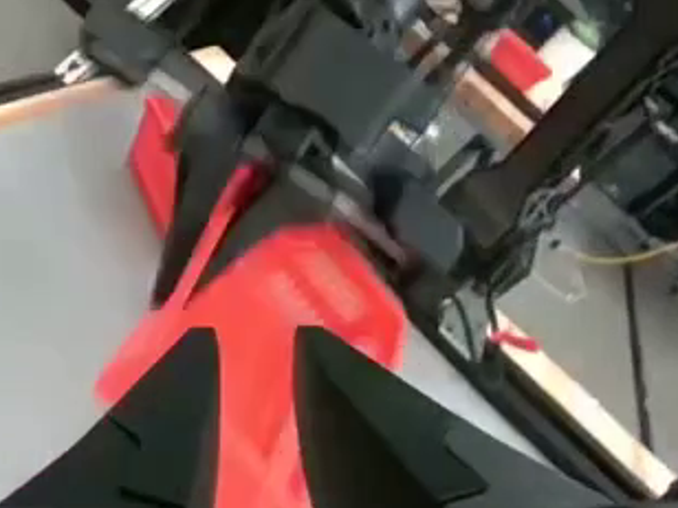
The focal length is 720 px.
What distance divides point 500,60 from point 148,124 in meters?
1.31

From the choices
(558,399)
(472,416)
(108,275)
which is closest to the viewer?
(108,275)

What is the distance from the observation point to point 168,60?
31.3cm

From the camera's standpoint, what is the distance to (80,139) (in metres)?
0.55

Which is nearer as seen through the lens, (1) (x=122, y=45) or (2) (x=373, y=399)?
(2) (x=373, y=399)

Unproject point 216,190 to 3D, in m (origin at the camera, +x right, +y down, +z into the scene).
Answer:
(-0.050, -0.026, 0.288)

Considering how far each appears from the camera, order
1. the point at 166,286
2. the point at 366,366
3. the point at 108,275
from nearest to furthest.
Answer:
the point at 366,366
the point at 166,286
the point at 108,275

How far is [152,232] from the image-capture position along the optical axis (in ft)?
1.77

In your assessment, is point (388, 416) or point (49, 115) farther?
point (49, 115)

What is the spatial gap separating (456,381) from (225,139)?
18.31 inches

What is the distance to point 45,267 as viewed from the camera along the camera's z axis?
17.39 inches

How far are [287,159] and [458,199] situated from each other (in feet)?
1.25

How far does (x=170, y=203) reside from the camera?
0.54 metres

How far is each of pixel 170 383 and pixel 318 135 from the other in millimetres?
216

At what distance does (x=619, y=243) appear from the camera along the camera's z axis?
14.825ft

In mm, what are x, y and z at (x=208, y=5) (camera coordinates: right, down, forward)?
(-123, -234, 665)

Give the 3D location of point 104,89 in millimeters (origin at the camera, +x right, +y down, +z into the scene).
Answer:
(-213, -150, 629)

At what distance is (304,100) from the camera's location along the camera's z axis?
0.916 ft

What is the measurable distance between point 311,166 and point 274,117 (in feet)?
0.08

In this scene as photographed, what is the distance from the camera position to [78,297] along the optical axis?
1.459ft

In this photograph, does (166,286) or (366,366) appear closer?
(366,366)

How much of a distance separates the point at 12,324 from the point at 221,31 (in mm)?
416

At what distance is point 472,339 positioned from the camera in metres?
0.71
